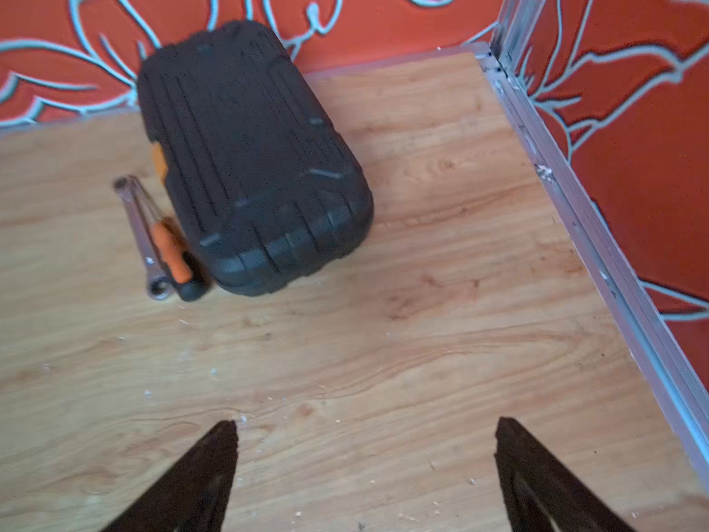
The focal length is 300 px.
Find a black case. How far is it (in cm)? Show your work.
Position in the image: (247, 159)
Edge pixels: (169, 194), (326, 115)
Size in pixels = sqrt((326 - 169)**2 + (194 - 115)**2) = 176 px
Real size ~ 13.1 cm
Depth = focal length * real size / size in pixels = 300 * 13.1 / 176 = 22.3 cm
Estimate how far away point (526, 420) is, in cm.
22.7
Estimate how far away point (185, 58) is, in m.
0.28
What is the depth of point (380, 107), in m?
0.34
